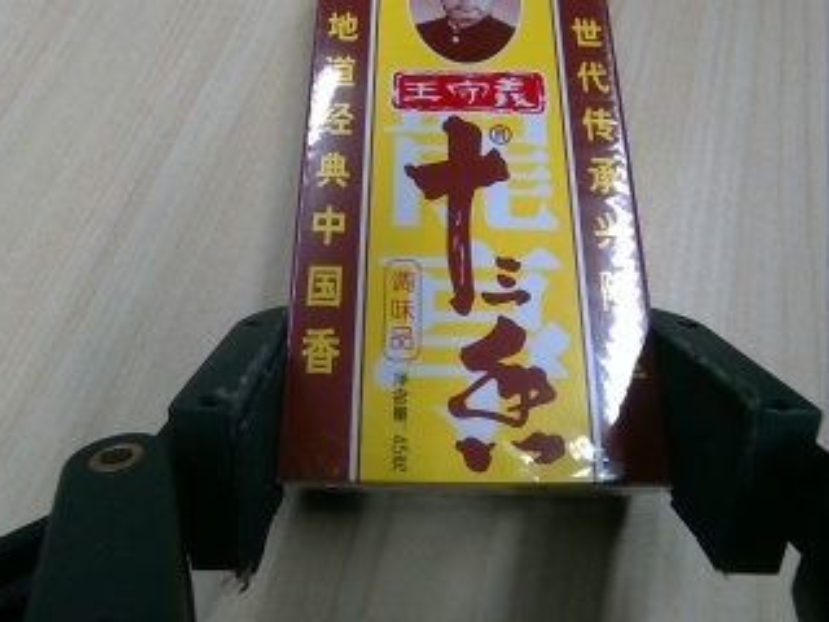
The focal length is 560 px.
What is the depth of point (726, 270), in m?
0.122
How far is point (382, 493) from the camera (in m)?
0.105
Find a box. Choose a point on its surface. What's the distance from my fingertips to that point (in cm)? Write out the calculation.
Where the fingertips would meet: at (462, 348), depth ~ 11.4 cm
Box: at (470, 377), depth ~ 7.9 cm
Forward = object depth - fingertip depth = 7.9 - 11.4 = -3.5 cm
Right of the fingertips ~ -0.2 cm
Down from the fingertips ~ 0.2 cm
Straight-line distance = sqrt(forward**2 + right**2 + down**2) = sqrt((-3.5)**2 + (-0.2)**2 + 0.2**2) = 3.5 cm
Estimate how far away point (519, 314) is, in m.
0.082
